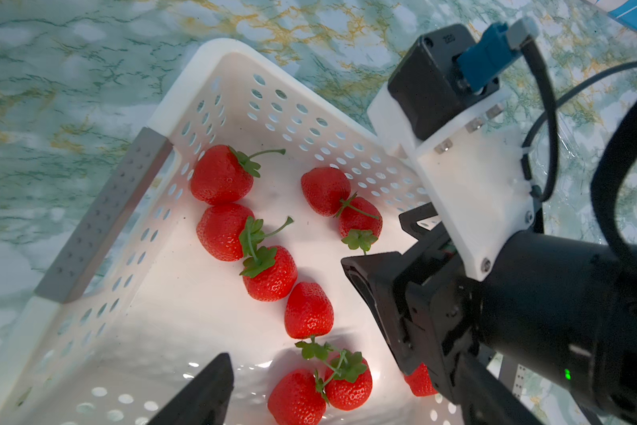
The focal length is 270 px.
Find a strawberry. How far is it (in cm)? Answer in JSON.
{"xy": [224, 171], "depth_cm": 19.1}
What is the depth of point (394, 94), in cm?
11.3
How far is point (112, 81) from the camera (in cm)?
19.5
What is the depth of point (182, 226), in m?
0.20
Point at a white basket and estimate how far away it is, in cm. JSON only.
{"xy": [96, 359], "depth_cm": 17.8}
